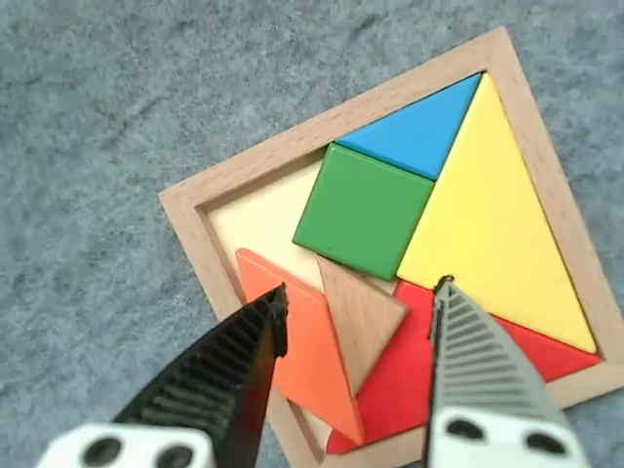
(1) Please tell me the depth of the green square at x=365, y=209 as seen from the camera. In centimeters, please. No need to be exact. Say it as you would aloud.
Solution: Fourteen centimetres
(2) I want to know how far the plain wood triangle at x=361, y=312 is from the camera. In centimeters, please. No need to be exact. Say it as you would aloud.
Solution: Fifteen centimetres
(3) How far is the spot at pixel x=17, y=407 from where the picture was taken? In centimeters, please. No need to be exact. Say it as you would aloud.
Solution: Seventeen centimetres
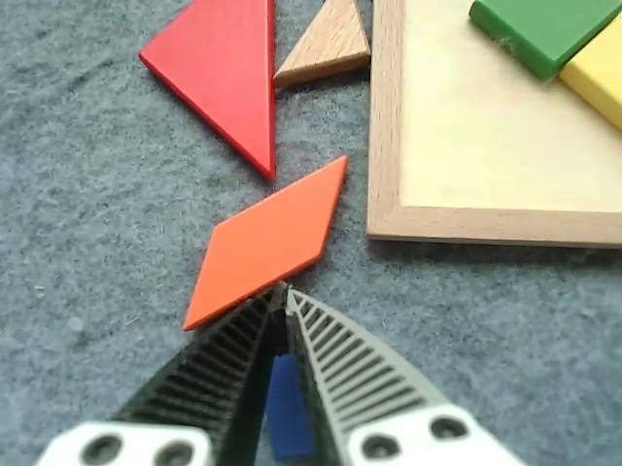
(4) Please tell me the depth of the orange parallelogram at x=267, y=242 as seen from the camera. In centimeters, please. No need to be exact. Say it as you would aloud.
Solution: Fourteen centimetres
(5) I want to know how far the wooden tray at x=387, y=126 is from the camera. In centimeters, please. No need to be exact. Say it as you would aloud.
Solution: Fourteen centimetres
(6) How far is the spot at pixel x=540, y=424 from where the picture was taken? In centimeters, please. No need to be exact. Say it as you would aloud.
Solution: Thirteen centimetres
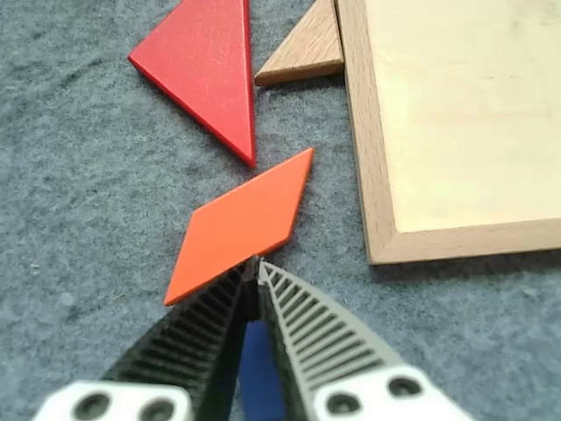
(7) Please tell me the depth of the wooden triangle at x=308, y=53 as seen from the camera. In centimeters, please. No need to be exact. Say it as you would aloud.
Solution: Fifteen centimetres
(8) I want to know how far the red triangle at x=206, y=66 is from the camera. In centimeters, please. No need to be exact. Say it as you would aloud.
Solution: Fifteen centimetres
(9) How far is the spot at pixel x=351, y=359 from where the picture was taken? In centimeters, please. No need to be exact. Say it as you would aloud.
Solution: Eight centimetres
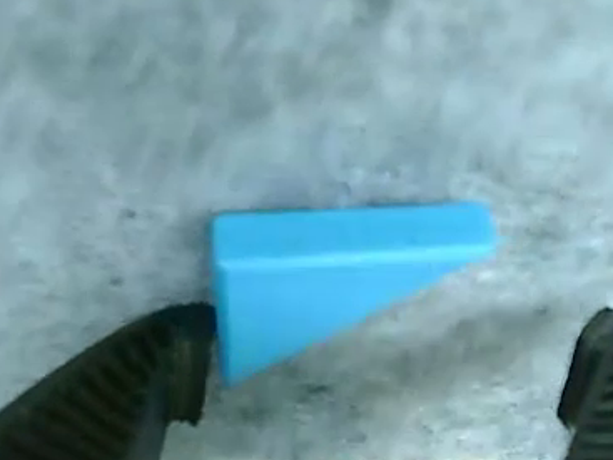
(10) Please tell me the depth of the light blue triangle at x=349, y=261 as seen from the camera. In centimeters, please. No need to be exact. Say it as you would aloud.
Solution: Nine centimetres
(11) I want to know how far the spot at pixel x=361, y=34 is from the camera. In centimeters, please. No need to be exact. Say it as you would aloud.
Solution: Eight centimetres
(12) How far is the spot at pixel x=50, y=62 from where the picture was taken? In centimeters, please. No need to be exact. Say it as you would aloud.
Solution: Seven centimetres
